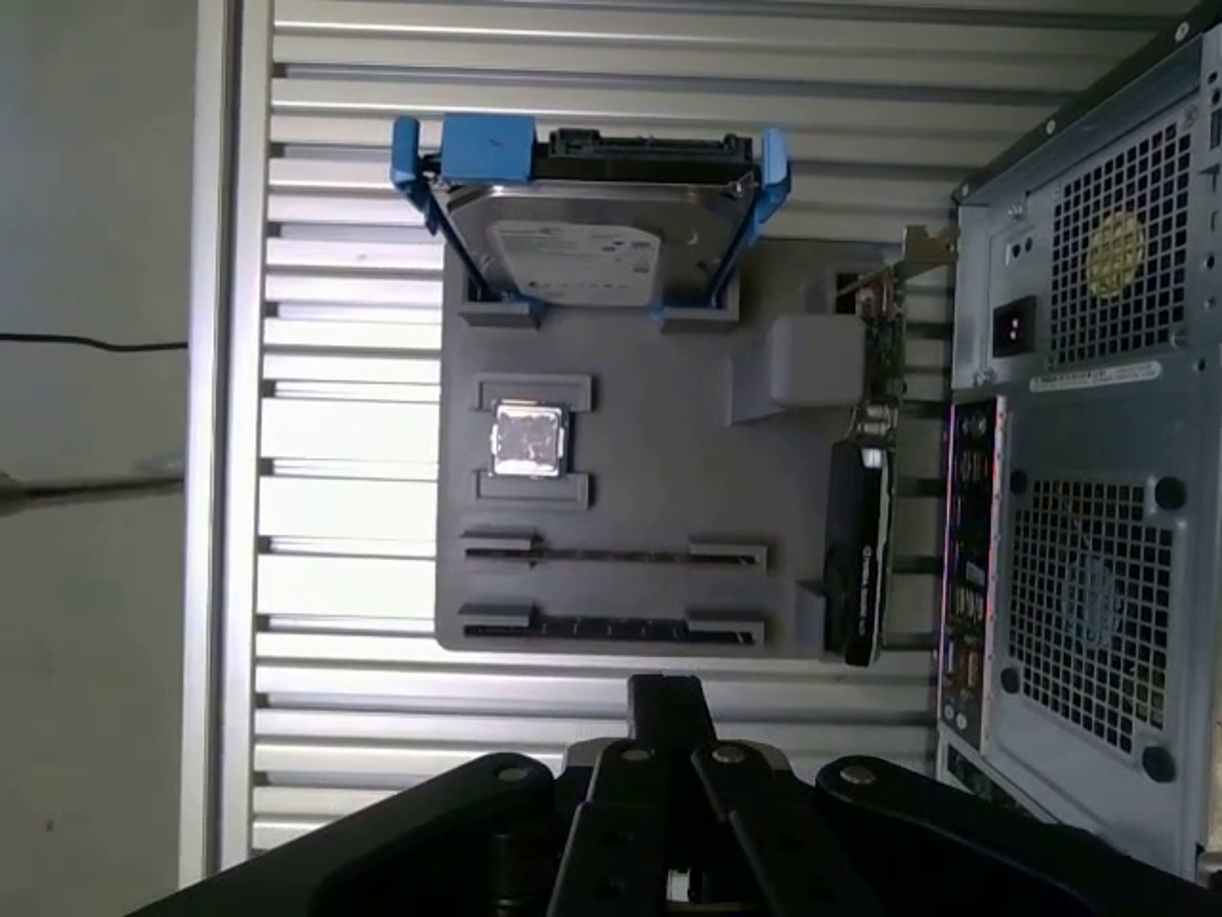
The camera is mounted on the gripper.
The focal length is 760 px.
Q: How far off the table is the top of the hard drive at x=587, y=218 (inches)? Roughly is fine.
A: 6 inches.
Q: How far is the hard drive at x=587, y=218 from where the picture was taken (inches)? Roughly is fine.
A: 10 inches.
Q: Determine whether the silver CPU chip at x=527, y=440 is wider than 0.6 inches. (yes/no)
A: Yes.
